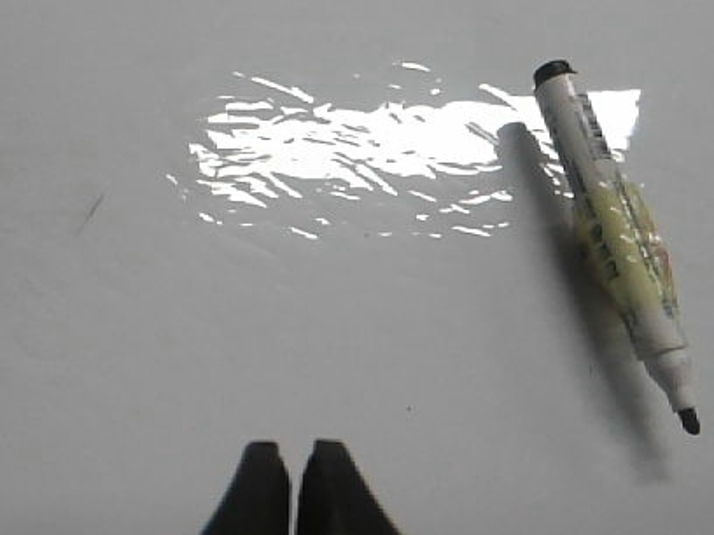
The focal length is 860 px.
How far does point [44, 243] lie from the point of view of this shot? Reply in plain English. Looking through the camera, point [44, 243] is about 10.4 inches away.
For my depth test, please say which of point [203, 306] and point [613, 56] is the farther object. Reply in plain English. Between point [203, 306] and point [613, 56], the more distant from the lens is point [613, 56].
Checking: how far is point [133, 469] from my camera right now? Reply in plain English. From the viewpoint of this photo, point [133, 469] is 9.6 inches away.
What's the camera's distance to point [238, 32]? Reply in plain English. Point [238, 32] has a depth from the camera of 12.0 inches.
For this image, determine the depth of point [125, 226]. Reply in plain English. The distance between the camera and point [125, 226] comes out to 10.7 inches.
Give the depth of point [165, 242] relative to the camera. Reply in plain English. From where the picture was taken, point [165, 242] is about 10.8 inches away.
